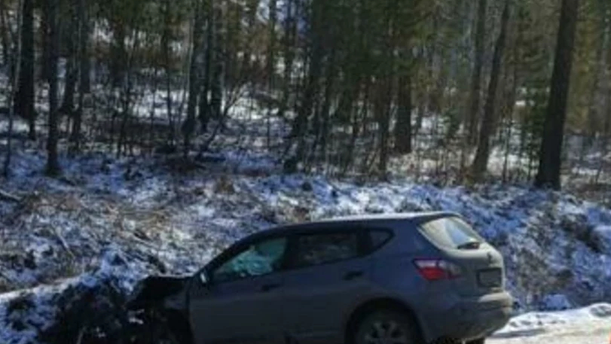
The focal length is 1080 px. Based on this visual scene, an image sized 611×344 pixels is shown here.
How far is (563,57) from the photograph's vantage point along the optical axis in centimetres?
2687

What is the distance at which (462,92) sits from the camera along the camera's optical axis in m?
49.6

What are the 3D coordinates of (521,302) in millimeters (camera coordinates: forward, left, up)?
(19379, -3816, -2307)

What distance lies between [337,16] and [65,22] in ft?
22.7

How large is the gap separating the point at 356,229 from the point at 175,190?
9.16 m

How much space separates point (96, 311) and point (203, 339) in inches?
67.5

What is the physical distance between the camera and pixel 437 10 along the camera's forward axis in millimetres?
37026

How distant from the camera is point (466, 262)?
38.1ft

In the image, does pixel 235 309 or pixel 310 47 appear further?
pixel 310 47

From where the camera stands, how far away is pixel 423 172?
27654 millimetres

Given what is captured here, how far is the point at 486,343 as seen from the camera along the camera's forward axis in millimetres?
14363

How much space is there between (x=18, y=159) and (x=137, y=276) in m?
6.95

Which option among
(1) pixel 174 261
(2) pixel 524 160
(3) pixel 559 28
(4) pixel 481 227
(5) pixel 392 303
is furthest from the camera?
(2) pixel 524 160

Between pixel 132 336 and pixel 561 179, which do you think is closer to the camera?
pixel 132 336

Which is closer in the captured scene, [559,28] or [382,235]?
[382,235]

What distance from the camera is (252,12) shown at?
32.4 meters

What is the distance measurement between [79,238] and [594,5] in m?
31.0

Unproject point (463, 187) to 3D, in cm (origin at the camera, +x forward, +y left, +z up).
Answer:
(2493, -360, -36)

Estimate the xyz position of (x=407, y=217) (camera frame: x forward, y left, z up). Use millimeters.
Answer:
(11902, -1116, -494)

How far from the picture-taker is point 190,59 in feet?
96.4

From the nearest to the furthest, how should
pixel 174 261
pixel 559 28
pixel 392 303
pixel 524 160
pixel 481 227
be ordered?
pixel 392 303 < pixel 174 261 < pixel 481 227 < pixel 559 28 < pixel 524 160

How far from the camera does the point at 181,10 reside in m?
26.7

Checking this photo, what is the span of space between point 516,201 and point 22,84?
39.7 feet
